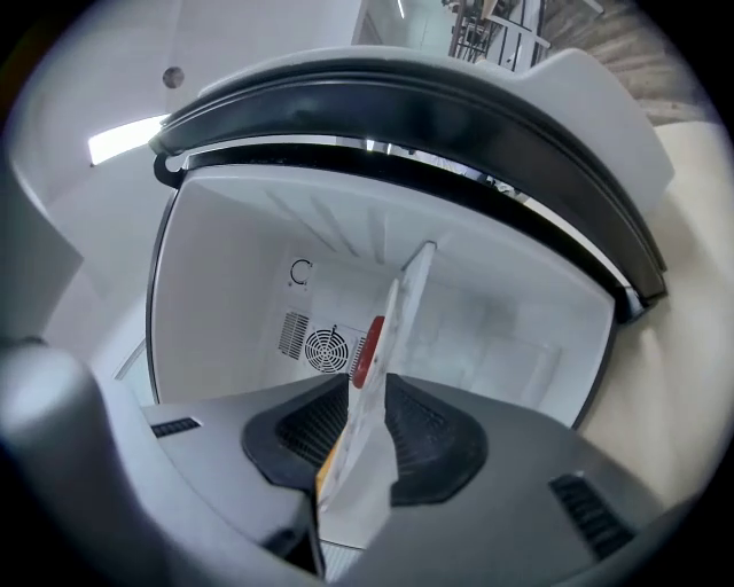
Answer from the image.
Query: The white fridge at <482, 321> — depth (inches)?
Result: The white fridge at <482, 321> sits about 10.6 in away.
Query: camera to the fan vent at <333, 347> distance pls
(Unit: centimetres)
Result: The fan vent at <333, 347> sits about 30.4 cm away.
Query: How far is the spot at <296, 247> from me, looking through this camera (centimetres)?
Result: It's roughly 30.2 cm from the lens.
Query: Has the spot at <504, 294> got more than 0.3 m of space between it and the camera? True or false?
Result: false
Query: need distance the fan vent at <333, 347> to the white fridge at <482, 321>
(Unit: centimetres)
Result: Best guess: 26.9 cm.
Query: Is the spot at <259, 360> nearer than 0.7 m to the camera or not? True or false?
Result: true
